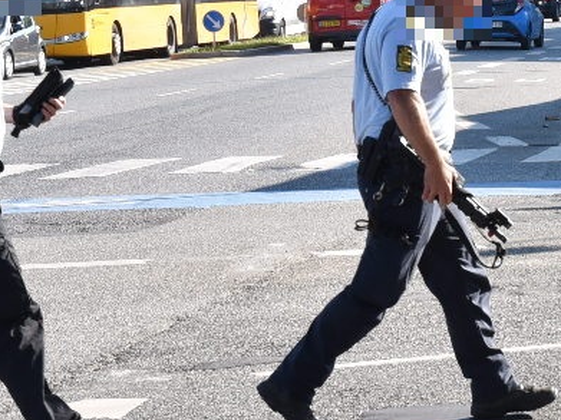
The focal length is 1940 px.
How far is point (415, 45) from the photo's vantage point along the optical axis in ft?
21.4

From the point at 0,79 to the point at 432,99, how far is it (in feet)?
4.98

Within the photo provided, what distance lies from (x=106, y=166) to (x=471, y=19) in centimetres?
1214

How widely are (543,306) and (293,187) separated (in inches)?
273

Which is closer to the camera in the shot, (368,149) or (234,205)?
(368,149)

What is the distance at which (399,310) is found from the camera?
9.50m

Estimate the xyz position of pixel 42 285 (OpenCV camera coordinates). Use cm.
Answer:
(-133, 42, 1082)

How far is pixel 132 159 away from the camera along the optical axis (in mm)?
19479

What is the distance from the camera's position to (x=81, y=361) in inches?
329

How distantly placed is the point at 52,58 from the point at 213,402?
39497mm

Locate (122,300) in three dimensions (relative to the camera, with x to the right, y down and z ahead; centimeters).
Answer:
(-83, 47, 1018)

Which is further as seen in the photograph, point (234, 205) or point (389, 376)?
point (234, 205)

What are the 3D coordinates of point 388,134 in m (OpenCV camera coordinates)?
(0.36, -0.26, 6.57)

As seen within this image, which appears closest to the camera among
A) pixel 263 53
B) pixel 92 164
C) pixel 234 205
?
pixel 234 205

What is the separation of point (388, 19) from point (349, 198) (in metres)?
8.52

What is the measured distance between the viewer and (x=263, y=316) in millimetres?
9429

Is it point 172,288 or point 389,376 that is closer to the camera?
point 389,376

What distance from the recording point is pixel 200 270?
36.9 feet

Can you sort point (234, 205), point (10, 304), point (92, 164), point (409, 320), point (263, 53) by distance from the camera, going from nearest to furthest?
point (10, 304) → point (409, 320) → point (234, 205) → point (92, 164) → point (263, 53)

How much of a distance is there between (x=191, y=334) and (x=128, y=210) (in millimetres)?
5952

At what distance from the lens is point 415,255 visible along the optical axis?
6619mm

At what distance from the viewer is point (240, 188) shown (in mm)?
16378

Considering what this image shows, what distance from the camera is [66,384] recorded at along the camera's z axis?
25.7 feet
